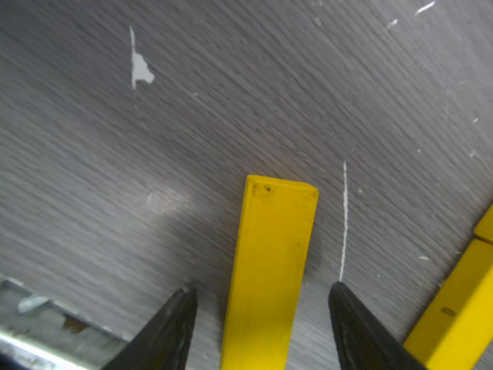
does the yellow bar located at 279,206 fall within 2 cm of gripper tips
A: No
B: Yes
A
